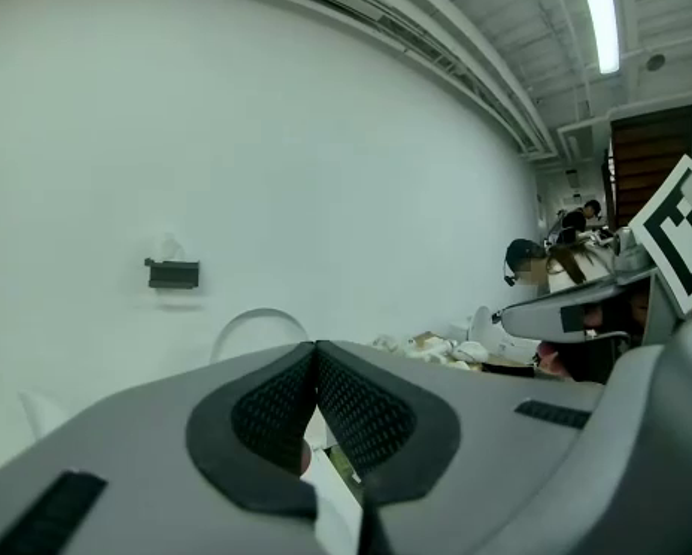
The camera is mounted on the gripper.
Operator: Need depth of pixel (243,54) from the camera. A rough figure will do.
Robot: 23 in
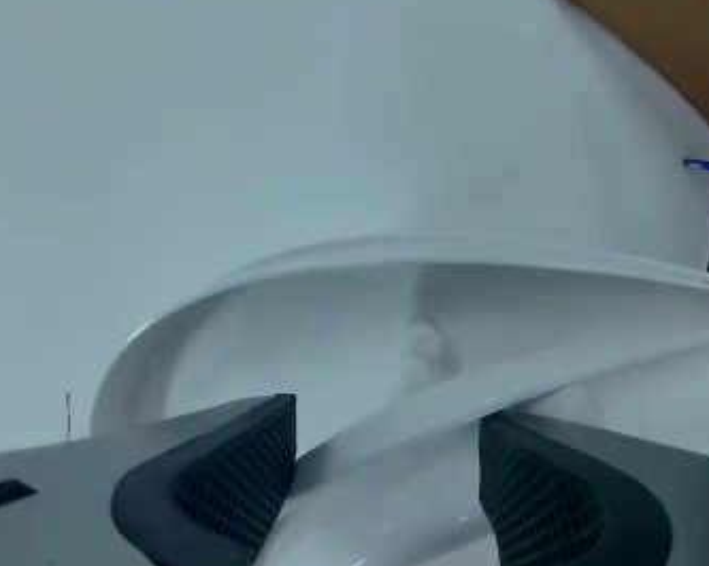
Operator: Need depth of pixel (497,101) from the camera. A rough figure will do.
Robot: 11 in
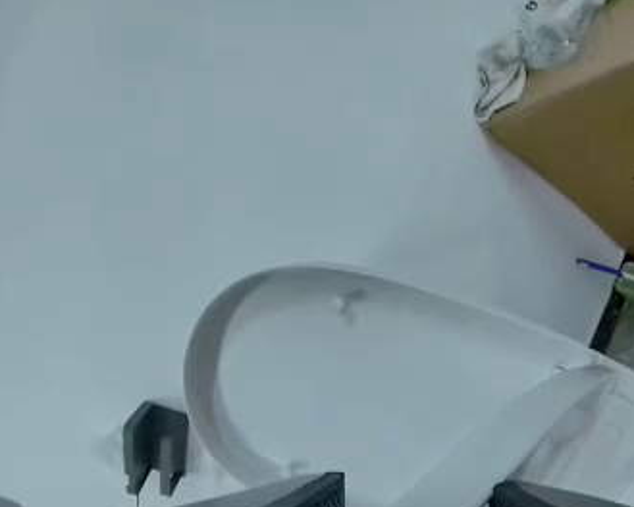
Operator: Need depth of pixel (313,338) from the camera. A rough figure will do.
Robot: 14 in
